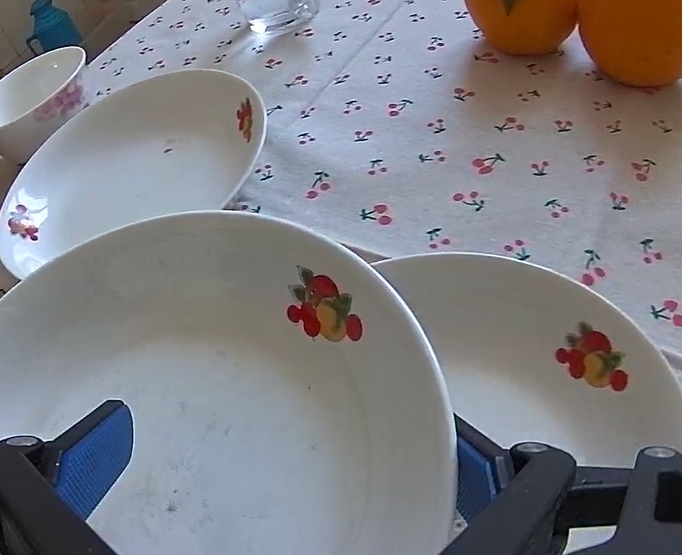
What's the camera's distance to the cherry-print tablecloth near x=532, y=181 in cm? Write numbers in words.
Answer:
twenty-eight centimetres
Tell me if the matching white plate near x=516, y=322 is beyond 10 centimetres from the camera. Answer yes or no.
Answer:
yes
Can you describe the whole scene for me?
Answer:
Several white dishes sit on a table covered with a patterned cloth, and black gripper fingers with blue pads reach in from the bottom. A bowl with pink decoration is at the left, while a clear glass and two oranges are toward the back. Something blue is visible in the top left corner.
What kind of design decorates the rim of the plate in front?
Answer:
A cluster of colorful fruit
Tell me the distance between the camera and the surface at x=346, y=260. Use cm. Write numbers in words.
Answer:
fifteen centimetres
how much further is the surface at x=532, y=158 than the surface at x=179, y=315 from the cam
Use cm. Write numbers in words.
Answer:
eleven centimetres
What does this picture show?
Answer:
A gripper with blue pads is at a large white plate on a table set with more dishes and some oranges.
